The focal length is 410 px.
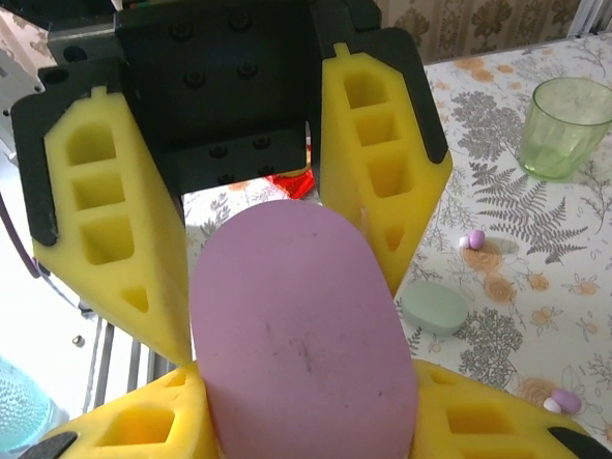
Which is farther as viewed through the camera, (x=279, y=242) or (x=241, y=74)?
(x=241, y=74)

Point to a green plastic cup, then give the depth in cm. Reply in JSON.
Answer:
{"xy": [573, 127], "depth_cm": 39.4}

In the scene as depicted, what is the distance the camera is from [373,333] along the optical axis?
0.075m

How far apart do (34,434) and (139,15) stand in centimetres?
38.4

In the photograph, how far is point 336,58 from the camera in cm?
10.5

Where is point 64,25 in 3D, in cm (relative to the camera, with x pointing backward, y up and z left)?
(-11.4, 5.8, 6.8)

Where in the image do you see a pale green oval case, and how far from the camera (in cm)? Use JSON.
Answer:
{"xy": [433, 307], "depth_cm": 36.5}

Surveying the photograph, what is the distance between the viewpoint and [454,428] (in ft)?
0.215

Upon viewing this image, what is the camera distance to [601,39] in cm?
63.4

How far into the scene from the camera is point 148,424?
68 mm

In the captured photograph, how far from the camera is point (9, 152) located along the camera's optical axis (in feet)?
1.110

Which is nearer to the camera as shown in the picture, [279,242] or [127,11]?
[279,242]

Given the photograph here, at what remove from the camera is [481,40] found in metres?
0.711

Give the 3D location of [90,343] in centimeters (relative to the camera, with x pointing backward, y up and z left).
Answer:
(-40.3, -11.4, 21.6)

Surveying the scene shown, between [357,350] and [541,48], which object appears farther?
[541,48]

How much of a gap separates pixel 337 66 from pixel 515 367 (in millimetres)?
341

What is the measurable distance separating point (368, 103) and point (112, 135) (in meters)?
0.066

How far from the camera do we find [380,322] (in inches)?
2.98

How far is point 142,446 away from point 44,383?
41.2cm
